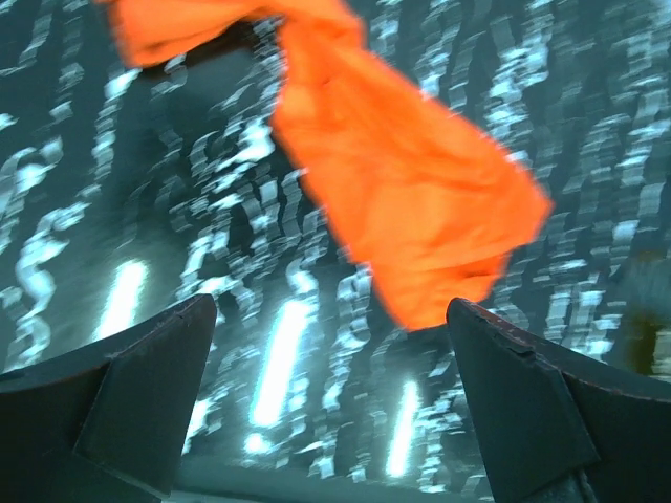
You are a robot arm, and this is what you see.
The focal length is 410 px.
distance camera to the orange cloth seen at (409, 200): 41.4 centimeters.
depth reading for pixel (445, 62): 45.5 centimeters.
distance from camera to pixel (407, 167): 41.1 centimeters.
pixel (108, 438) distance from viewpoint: 8.1 centimeters.
